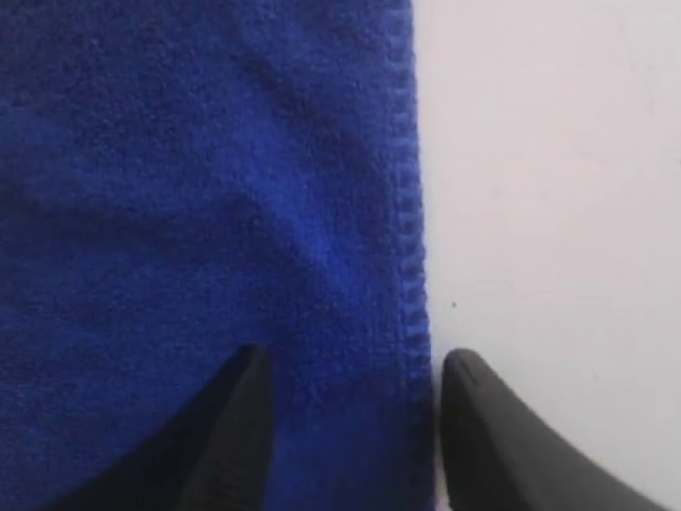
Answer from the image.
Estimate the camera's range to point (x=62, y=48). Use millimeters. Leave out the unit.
121
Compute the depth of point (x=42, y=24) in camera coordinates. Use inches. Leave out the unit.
4.8
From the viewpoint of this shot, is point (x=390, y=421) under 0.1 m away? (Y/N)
N
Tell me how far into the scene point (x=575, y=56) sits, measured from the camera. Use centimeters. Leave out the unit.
10.8
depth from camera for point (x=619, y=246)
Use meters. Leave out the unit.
0.113
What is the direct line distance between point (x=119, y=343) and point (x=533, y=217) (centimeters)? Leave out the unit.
8.8
